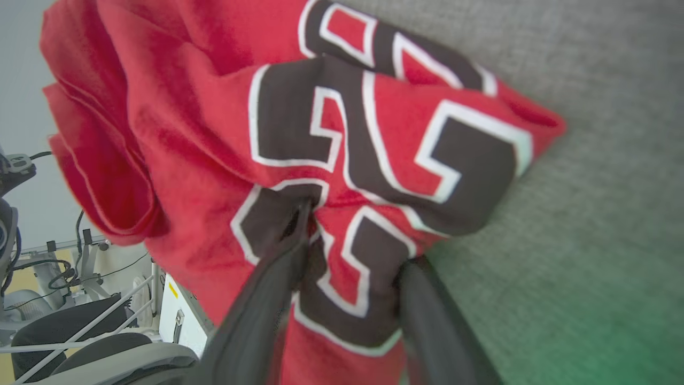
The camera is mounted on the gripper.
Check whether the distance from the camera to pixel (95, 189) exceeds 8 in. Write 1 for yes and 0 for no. 0
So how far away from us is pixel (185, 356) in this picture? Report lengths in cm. about 29.3 cm
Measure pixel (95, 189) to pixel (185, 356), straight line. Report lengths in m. about 0.256 m
